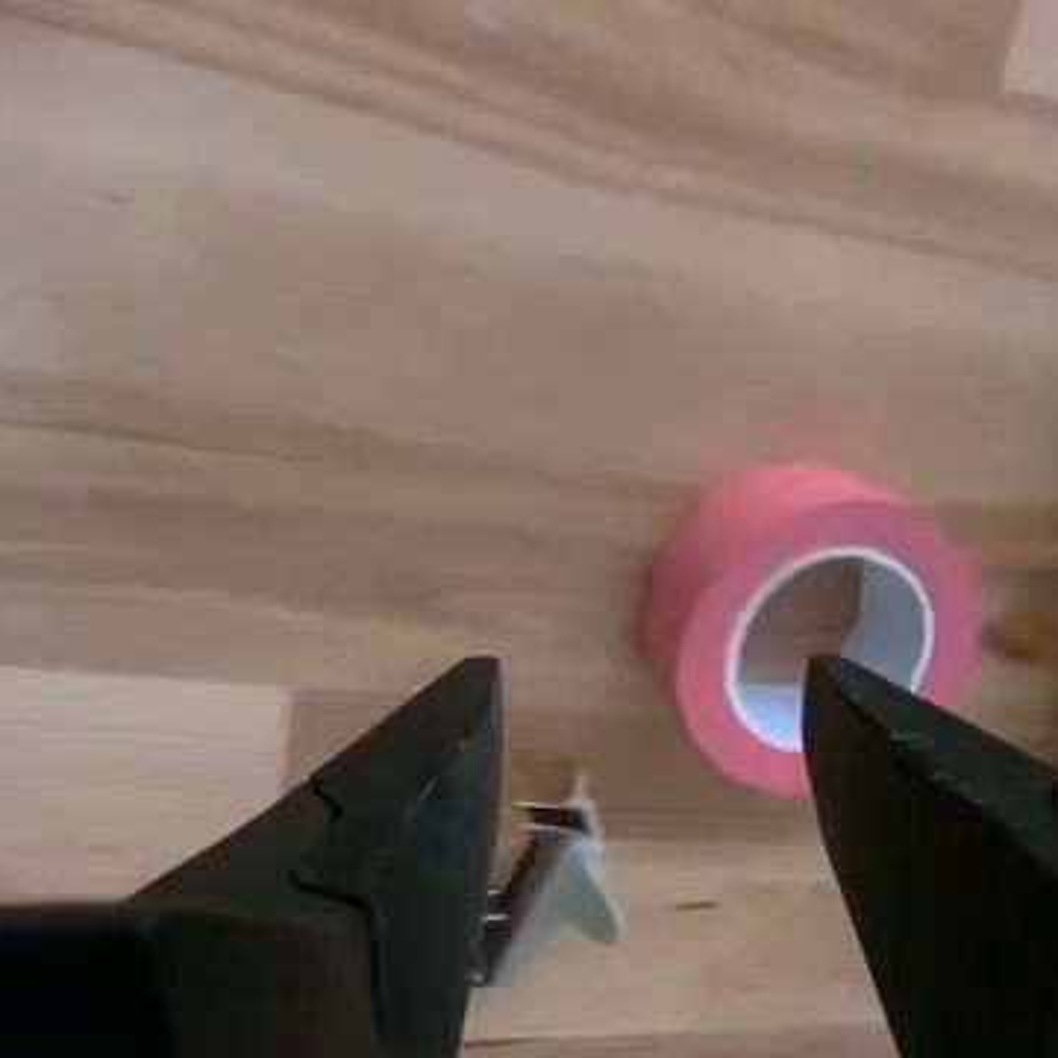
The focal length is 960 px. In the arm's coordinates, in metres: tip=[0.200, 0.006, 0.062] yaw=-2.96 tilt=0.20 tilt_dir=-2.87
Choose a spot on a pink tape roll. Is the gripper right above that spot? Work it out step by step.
Pink tape roll: at (812, 630)
Spot straight below the gripper: (550, 490)
Error right in the image ≈ 0.058 m
Error up in the image ≈ -0.036 m
Image right, in the arm's axes = (cos(yaw), sin(yaw)) = (cos(-2.96), sin(-2.96)) = (-0.984, -0.181)
Image up, in the arm's axes = (-sin(yaw), cos(yaw)) = (0.181, -0.984)
Move = error right · image right + error up · image up = 0.058 · (-0.984, -0.181) + (-0.036) · (0.181, -0.984) = (-0.064, 0.025) m
Goal = tip + move = (0.200, 0.006) + (-0.064, 0.025) = (0.136, 0.031) m
Length of the move = √((-0.064)² + 0.025²) = 0.069 m
Lined up (within 0.02 m)? 0.069 ≥ 0.02, so no
